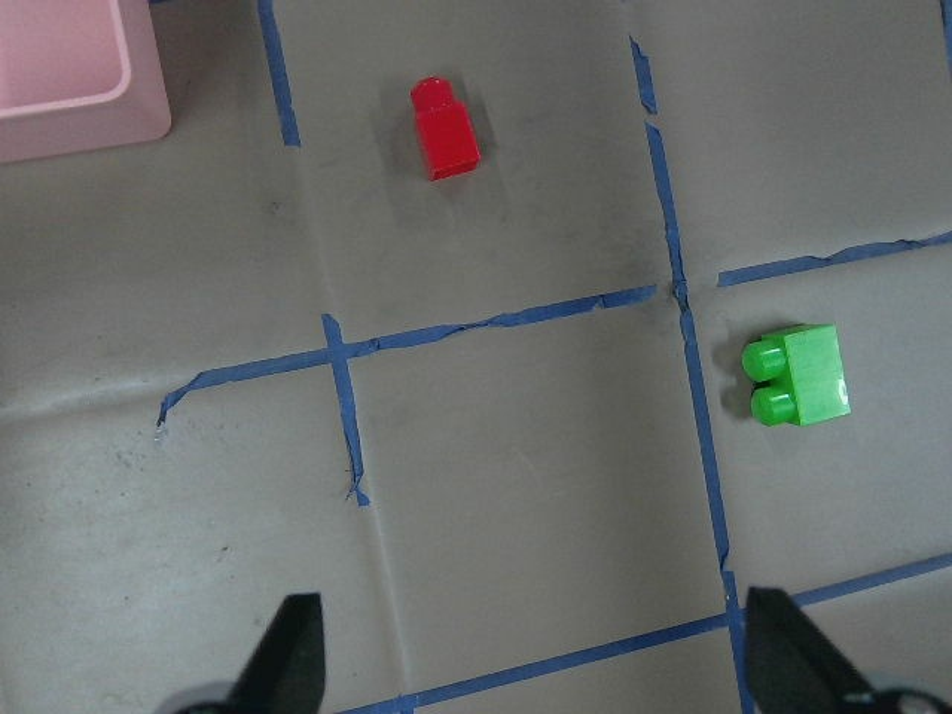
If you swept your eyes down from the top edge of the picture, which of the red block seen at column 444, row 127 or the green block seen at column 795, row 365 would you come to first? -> The red block
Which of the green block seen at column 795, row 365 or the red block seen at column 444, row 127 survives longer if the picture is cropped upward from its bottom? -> The red block
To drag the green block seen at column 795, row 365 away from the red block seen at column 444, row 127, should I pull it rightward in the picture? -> Yes
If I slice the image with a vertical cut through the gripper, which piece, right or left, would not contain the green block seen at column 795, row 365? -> Left
